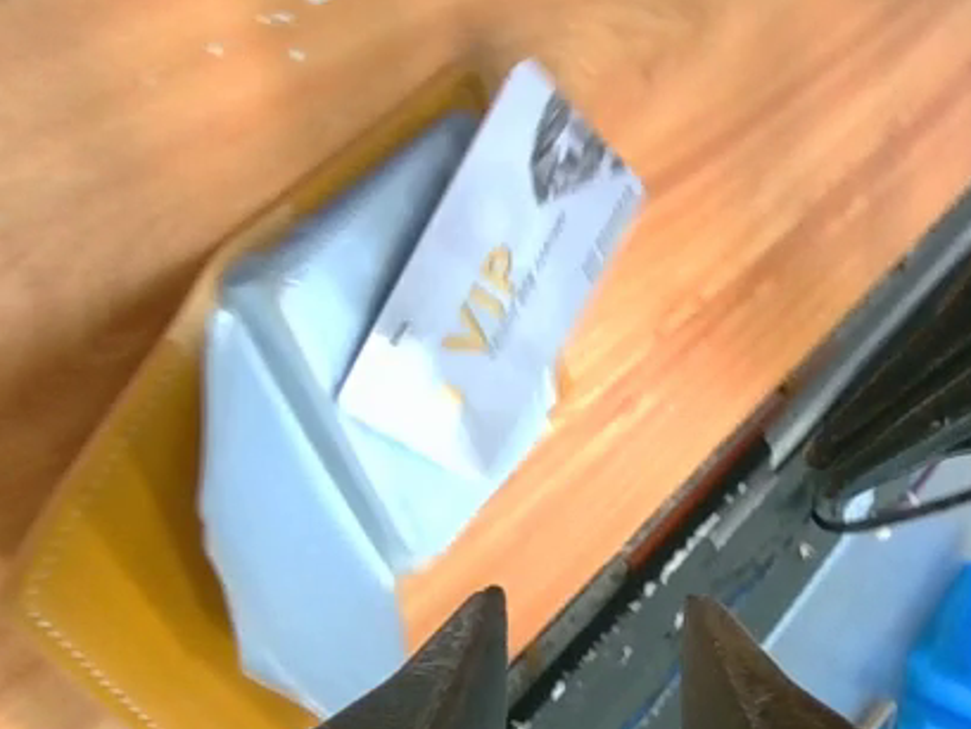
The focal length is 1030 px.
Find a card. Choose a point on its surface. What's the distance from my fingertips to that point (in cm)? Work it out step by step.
Where the fingertips would meet: pixel (593, 611), depth ≈ 14.9 cm
Card: pixel (447, 378), depth ≈ 24.4 cm
Ahead = object depth - fingertip depth = 24.4 - 14.9 = 9.5 cm
Right of the fingertips ≈ -3.5 cm
Down from the fingertips ≈ -4.4 cm
Straight-line distance = √(ahead² + right² + down²) = √(9.5² + (-3.5)² + (-4.4)²) = 11.0 cm
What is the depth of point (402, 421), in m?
0.24
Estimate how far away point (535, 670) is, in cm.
36.6
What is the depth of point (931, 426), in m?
0.19
